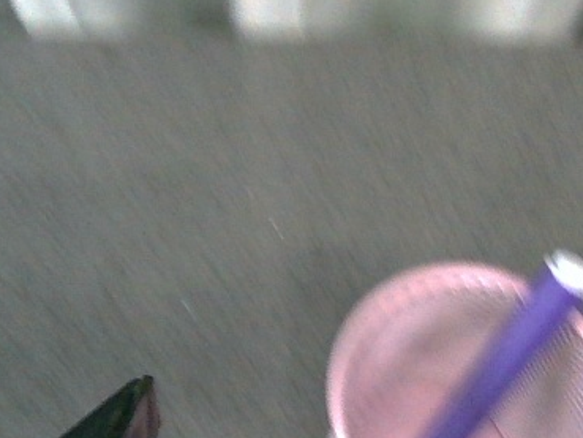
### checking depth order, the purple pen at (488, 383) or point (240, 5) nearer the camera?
The purple pen at (488, 383)

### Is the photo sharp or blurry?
The photo is blurry, with soft edges throughout.

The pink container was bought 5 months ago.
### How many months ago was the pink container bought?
The pink container was bought 5 months ago.

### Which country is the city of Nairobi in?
Nairobi is in Kenya.

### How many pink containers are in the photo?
One

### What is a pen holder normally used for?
Storing pens and pencils

